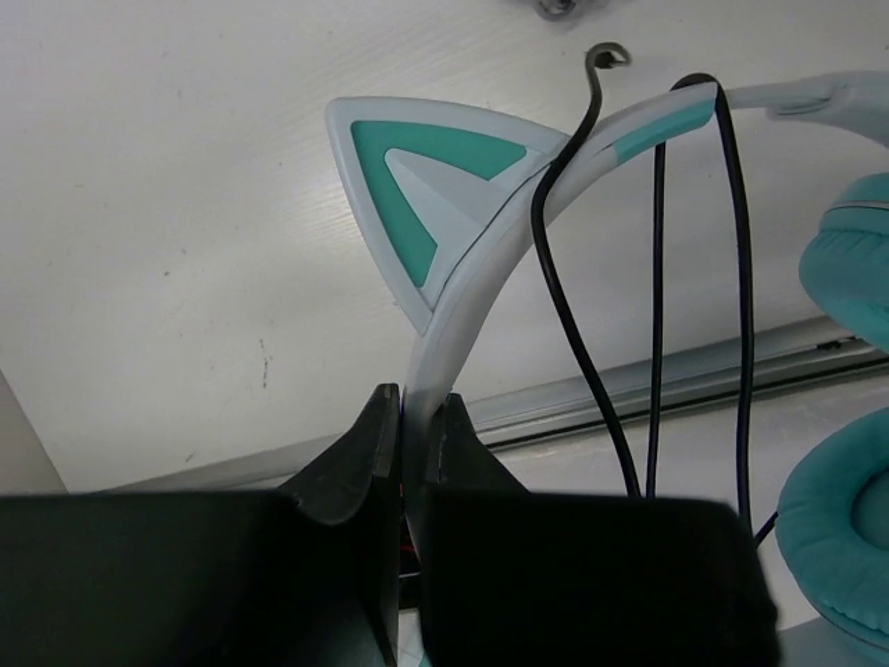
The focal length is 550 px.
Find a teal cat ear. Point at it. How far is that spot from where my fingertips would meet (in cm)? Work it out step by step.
Where the fingertips would meet: at (422, 399), depth ≈ 14.9 cm
Teal cat ear: at (431, 170), depth ≈ 11.6 cm
Ahead = object depth − fingertip depth = 11.6 − 14.9 = -3.3 cm
Right of the fingertips ≈ 0.3 cm
Down from the fingertips ≈ -5.2 cm
Straight-line distance = √(ahead² + right² + down²) = √((-3.3)² + 0.3² + (-5.2)²) = 6.2 cm
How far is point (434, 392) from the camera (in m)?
0.124
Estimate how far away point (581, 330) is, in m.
0.362
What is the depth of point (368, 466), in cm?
8.9
